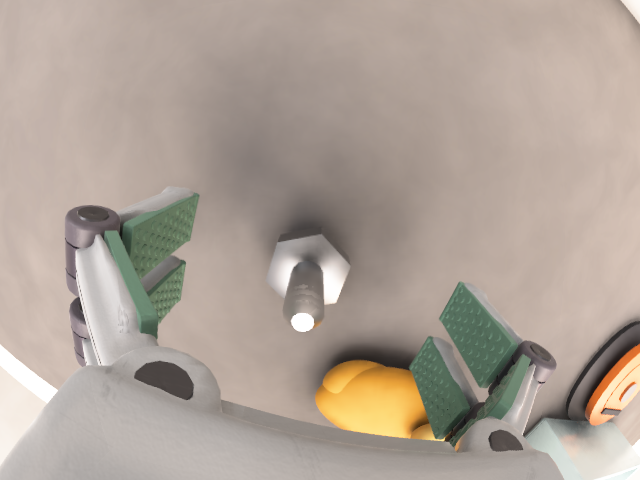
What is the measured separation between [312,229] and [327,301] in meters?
0.036

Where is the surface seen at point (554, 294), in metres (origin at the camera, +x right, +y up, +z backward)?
(0.174, -0.040, -0.183)

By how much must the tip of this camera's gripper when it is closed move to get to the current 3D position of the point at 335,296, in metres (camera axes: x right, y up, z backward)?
(0.009, -0.006, -0.024)

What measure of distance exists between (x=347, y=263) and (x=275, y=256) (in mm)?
34

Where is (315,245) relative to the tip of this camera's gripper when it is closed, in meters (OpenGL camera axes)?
(-0.001, 0.020, -0.015)

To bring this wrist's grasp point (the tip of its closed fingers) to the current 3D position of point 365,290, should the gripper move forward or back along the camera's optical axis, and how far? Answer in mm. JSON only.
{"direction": "forward", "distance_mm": 53}

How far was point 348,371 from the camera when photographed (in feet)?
0.573

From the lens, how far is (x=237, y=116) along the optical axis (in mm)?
150

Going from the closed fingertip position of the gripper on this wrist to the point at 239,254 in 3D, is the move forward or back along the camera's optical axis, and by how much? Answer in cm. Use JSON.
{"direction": "forward", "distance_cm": 4.6}

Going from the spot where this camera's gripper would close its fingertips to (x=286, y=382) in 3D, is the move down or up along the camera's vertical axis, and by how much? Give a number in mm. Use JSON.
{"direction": "down", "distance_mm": 79}

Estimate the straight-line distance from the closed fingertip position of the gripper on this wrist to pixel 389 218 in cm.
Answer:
6.5

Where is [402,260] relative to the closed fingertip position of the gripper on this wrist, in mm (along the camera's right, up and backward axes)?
(49, 10, -47)

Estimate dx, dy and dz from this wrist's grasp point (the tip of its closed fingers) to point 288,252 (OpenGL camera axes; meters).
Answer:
(-0.013, 0.016, -0.016)

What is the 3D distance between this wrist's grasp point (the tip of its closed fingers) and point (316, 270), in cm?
1.3

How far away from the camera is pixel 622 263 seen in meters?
0.176

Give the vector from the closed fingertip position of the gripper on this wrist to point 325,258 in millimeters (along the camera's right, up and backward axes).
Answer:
(4, 14, -16)

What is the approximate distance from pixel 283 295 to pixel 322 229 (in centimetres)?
3.8

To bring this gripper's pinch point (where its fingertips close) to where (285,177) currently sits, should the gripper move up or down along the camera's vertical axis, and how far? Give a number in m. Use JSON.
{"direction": "up", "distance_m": 0.055}

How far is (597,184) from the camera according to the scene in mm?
157

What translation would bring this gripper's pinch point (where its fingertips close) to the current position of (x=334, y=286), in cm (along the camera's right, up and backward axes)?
(0.8, 0.0, -2.1)
